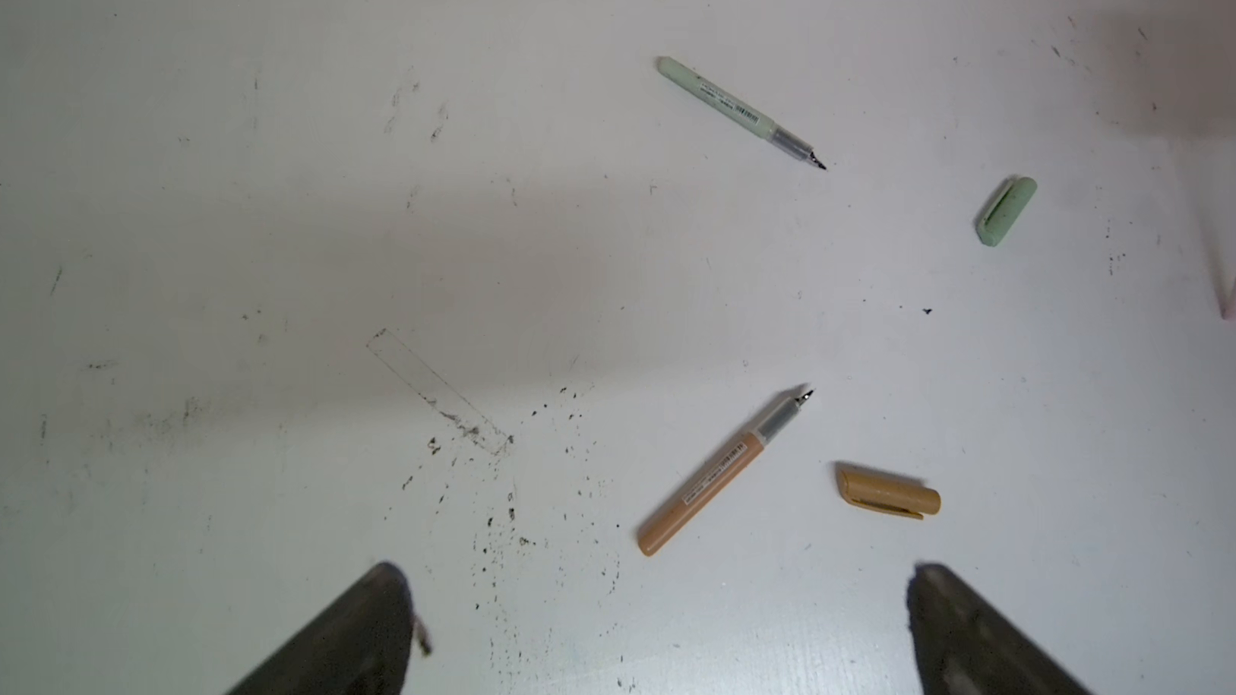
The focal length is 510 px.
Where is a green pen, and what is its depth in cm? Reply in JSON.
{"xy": [730, 105], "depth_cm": 32.0}
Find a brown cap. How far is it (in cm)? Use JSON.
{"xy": [889, 492], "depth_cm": 27.4}
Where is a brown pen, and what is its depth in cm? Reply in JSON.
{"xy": [718, 476], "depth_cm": 26.7}
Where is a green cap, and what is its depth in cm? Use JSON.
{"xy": [1006, 210], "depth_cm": 33.9}
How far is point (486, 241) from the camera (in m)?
0.277
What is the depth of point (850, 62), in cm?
35.6
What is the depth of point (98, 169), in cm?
25.2
